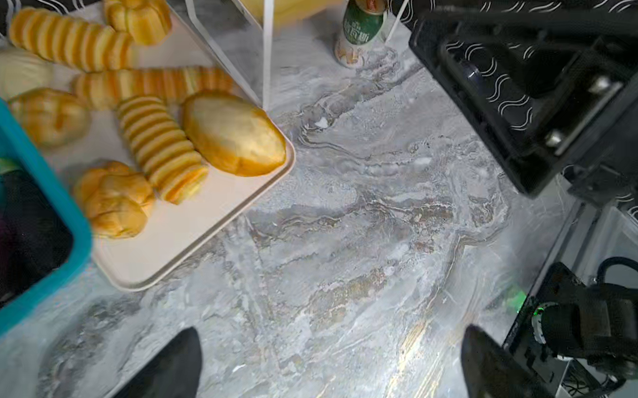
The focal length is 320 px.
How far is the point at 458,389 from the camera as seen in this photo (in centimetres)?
42.9

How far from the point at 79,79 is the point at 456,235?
572 millimetres

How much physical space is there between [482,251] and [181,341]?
0.500 m

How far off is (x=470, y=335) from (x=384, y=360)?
364 millimetres

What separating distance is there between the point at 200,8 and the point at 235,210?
0.344 m

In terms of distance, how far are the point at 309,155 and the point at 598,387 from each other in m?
0.491

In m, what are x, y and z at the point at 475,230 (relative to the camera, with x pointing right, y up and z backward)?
(0.251, -0.044, -0.503)

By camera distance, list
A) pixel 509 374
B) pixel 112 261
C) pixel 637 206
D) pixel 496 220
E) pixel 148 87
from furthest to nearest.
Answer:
pixel 637 206, pixel 496 220, pixel 148 87, pixel 112 261, pixel 509 374

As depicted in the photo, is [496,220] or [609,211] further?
[609,211]

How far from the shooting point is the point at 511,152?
0.405 feet

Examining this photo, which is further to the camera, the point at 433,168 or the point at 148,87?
the point at 433,168

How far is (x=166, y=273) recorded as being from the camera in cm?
39.3

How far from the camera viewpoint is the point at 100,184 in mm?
368

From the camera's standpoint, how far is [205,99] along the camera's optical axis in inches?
16.67

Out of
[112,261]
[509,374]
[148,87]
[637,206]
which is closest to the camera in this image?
[509,374]

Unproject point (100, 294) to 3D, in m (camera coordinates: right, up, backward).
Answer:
(-0.243, -0.098, -0.382)

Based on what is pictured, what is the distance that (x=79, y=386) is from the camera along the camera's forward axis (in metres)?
0.357

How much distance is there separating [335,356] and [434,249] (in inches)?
7.92

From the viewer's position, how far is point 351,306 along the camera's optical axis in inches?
17.05

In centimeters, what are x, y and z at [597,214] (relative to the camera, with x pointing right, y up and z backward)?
(51.2, -2.4, -56.5)

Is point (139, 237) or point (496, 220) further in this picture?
point (496, 220)

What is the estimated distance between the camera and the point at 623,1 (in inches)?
15.57

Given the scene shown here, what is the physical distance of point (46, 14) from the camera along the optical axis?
41.7 cm
